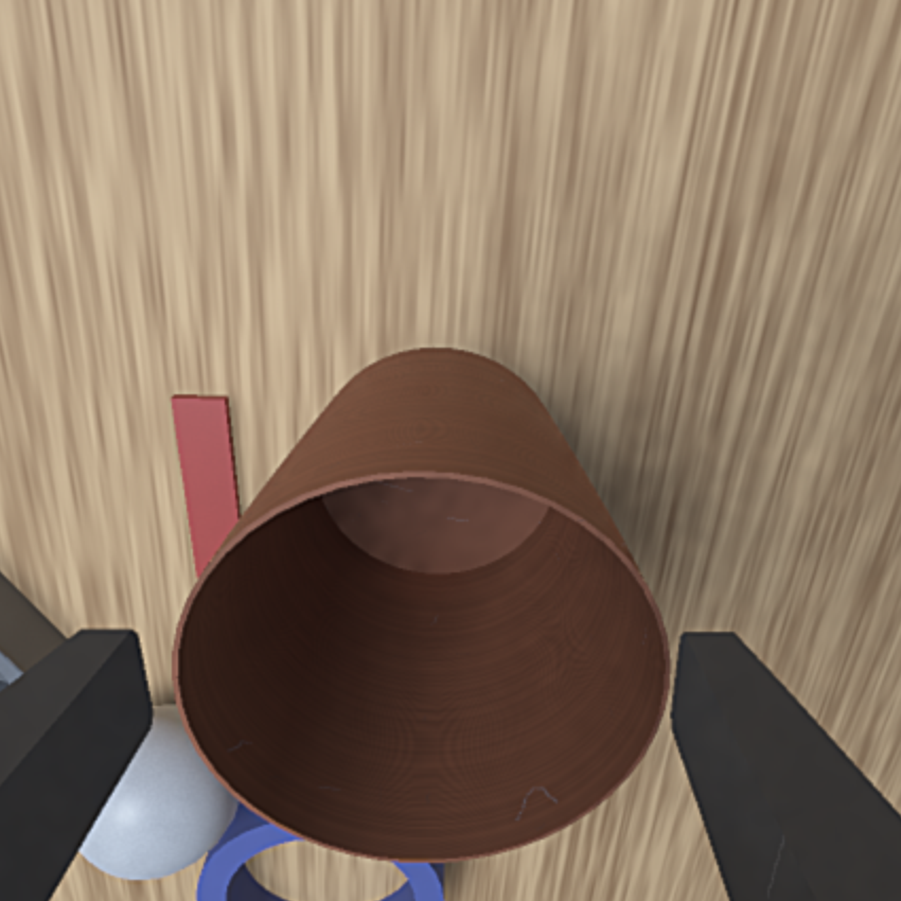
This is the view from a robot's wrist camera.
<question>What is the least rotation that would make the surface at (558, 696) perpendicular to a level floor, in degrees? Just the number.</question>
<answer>4</answer>
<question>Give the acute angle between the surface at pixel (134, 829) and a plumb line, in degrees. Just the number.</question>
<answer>66</answer>
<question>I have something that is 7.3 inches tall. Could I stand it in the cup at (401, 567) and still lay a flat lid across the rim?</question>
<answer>no</answer>
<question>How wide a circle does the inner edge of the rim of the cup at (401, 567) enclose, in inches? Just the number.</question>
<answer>3.7</answer>
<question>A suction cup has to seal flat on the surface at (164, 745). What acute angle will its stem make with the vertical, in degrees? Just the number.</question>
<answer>79</answer>
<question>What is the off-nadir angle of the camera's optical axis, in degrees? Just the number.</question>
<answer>23</answer>
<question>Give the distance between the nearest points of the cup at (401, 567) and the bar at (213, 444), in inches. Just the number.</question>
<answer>1.0</answer>
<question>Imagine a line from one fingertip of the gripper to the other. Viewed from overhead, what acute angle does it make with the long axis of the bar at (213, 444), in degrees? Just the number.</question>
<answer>88</answer>
